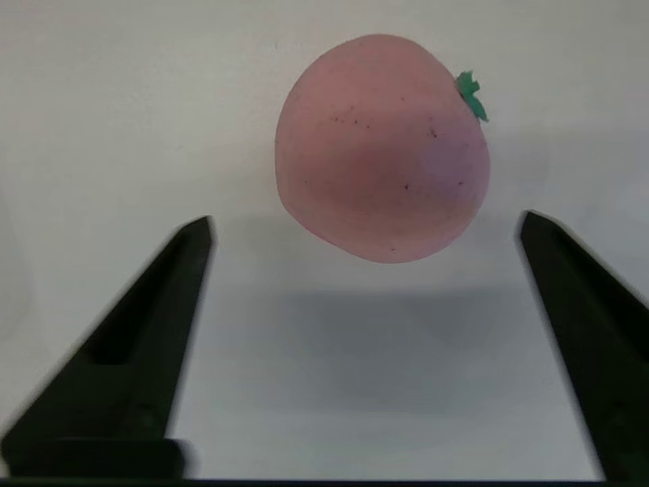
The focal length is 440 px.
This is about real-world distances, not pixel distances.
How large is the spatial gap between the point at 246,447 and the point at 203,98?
195 mm

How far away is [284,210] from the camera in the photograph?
0.223 m

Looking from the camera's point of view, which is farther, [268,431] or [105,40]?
[268,431]

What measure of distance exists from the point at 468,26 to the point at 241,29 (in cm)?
10.6

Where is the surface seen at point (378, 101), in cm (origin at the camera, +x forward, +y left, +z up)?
(17.2, -2.1, 5.6)

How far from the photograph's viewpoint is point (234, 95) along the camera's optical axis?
21.3 centimetres

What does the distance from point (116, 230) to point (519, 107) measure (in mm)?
212

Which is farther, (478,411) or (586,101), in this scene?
(478,411)

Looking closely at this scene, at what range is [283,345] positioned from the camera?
0.239m

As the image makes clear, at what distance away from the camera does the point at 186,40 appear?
8.21 inches

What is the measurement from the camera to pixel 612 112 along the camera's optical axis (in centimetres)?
20.5

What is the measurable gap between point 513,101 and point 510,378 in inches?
5.68

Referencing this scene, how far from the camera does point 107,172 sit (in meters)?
0.224

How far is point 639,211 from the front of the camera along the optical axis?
0.214 meters

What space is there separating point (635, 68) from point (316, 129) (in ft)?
0.505

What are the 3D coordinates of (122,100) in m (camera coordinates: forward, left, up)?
(0.216, 0.101, 0.071)

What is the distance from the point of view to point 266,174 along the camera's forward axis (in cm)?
22.0

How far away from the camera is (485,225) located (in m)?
0.219

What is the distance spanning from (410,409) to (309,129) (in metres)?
0.163

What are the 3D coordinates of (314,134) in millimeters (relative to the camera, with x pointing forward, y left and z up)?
(176, 4, 44)
